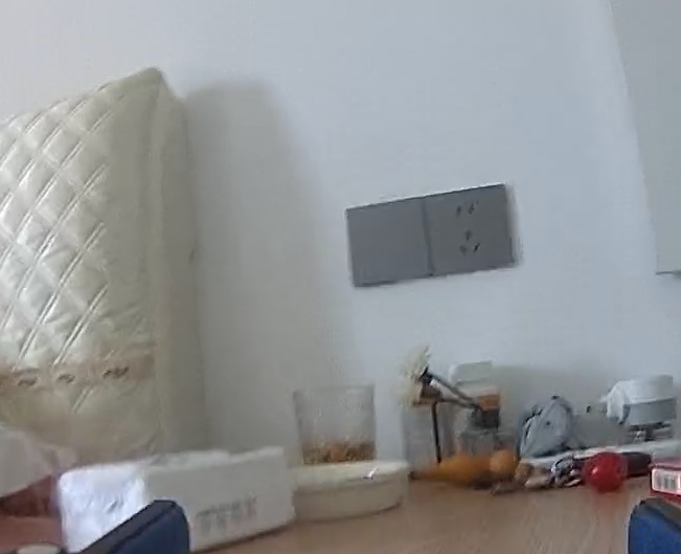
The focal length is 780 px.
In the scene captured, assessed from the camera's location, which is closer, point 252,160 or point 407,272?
point 407,272

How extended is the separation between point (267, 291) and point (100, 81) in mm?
376

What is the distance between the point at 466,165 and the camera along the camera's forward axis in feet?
2.580

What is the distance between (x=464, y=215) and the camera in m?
0.780

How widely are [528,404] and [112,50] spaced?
679mm

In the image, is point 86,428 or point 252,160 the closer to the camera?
point 86,428

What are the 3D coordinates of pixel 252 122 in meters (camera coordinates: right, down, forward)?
(-0.102, -0.178, 0.877)

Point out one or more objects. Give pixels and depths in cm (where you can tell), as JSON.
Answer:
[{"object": "red ball", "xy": [603, 470], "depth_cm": 50.0}, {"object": "glass", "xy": [334, 425]}, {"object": "small dish", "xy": [350, 487], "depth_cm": 54.1}]

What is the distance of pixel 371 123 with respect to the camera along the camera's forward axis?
2.713ft

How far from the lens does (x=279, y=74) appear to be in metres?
0.873

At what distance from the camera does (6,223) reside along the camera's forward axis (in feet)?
2.708

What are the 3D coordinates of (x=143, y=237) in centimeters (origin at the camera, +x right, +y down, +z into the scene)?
(-20.7, -4.3, 79.9)

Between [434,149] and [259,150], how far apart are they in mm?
201

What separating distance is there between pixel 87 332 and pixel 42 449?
0.174 meters

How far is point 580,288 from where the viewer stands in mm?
733

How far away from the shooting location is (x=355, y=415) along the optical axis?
0.682 meters

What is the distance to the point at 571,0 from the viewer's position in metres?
0.764

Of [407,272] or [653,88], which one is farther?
[407,272]
